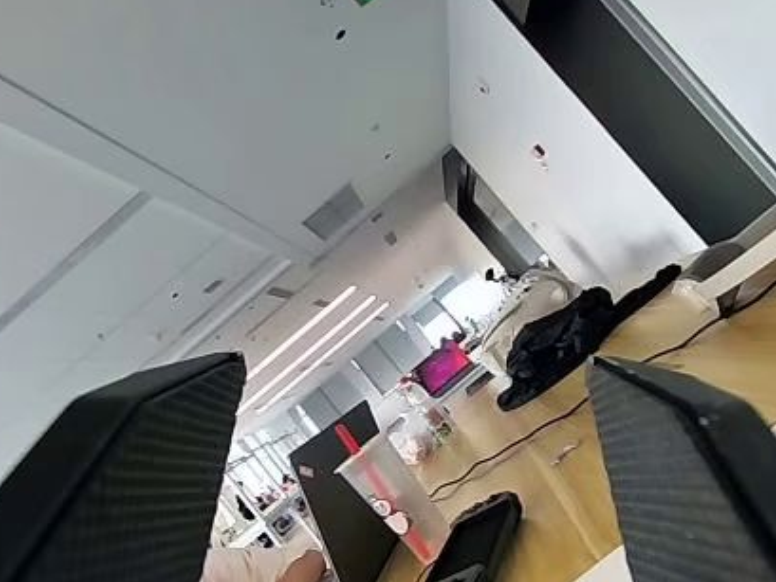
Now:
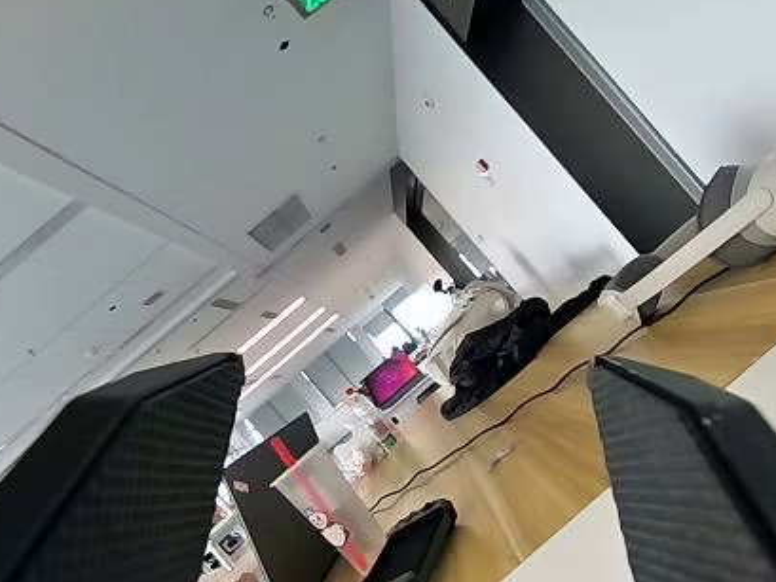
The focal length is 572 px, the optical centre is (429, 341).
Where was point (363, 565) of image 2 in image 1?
[426, 554]
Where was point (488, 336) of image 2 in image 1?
[547, 326]
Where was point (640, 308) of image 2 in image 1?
[719, 298]
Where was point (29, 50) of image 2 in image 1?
[100, 45]
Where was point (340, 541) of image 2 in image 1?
[403, 529]
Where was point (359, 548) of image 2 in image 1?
[421, 537]
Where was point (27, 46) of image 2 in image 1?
[98, 41]
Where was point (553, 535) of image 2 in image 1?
hidden
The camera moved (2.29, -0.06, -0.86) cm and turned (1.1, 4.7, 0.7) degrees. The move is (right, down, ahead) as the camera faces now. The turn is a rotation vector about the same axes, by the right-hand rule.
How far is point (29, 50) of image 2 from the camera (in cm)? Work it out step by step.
Match in image 1: (100, 45)
Lens distortion: small
Corrected for the turn = (100, 45) rotated by (-1.1, -4.7, -0.7) degrees = (34, 48)
Shift in x = 34 - 29 = 5 px, too small to triangulate
Depth ≈ 185.3 cm
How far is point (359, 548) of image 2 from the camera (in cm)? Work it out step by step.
Match in image 1: (421, 537)
Lens distortion: small
Corrected for the turn = (421, 537) rotated by (-1.1, -4.7, -0.7) degrees = (376, 551)
Shift in x = 376 - 359 = 17 px
Pixels from centre = 376 - 429 = -53 px
Depth = (focal length × move right - pixels from centre × move ahead) / shift = (572 × 2.29 - (-53) × (-0.86)) / 17 = (1309.88 - 45.58) / 17 = 1264.3 / 17 = 74.4 cm
